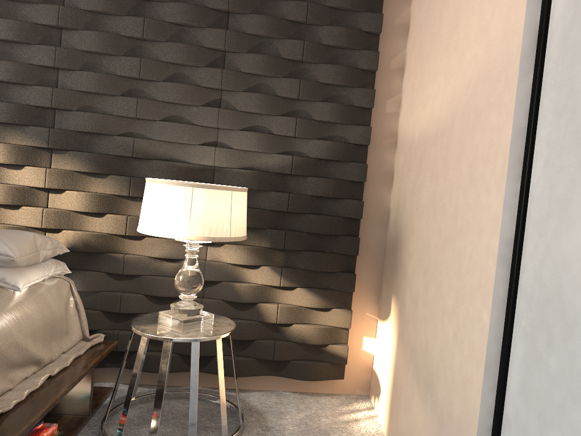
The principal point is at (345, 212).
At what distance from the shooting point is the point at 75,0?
8.11ft

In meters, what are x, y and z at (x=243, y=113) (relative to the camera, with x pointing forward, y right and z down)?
(2.60, -0.53, -0.52)

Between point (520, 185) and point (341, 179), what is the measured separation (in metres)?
1.45

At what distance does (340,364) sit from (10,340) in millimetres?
1538

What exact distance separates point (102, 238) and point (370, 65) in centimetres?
165

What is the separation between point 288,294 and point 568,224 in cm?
182

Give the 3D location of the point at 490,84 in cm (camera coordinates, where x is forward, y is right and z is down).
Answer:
(150, 44, -38)

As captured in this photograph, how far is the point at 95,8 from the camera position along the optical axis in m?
2.45

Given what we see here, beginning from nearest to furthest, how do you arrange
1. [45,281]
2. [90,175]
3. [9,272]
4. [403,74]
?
1. [9,272]
2. [45,281]
3. [90,175]
4. [403,74]

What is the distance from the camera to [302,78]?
265 cm

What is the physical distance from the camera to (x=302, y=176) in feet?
8.74

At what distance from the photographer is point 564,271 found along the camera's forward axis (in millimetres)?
1102

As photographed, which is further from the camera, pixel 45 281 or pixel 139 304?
pixel 139 304

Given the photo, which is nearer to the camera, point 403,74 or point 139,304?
point 139,304

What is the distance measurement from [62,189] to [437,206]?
186 cm

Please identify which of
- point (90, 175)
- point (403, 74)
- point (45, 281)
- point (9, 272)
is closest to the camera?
point (9, 272)

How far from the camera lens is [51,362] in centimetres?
212

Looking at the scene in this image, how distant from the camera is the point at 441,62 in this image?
6.71 feet

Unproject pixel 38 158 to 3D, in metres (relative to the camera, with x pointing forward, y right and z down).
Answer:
(2.49, -1.53, -0.27)

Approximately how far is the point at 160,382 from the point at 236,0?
1.85m

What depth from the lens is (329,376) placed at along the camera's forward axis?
2.73 meters

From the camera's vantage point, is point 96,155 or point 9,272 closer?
point 9,272

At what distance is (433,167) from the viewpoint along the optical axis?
6.57ft
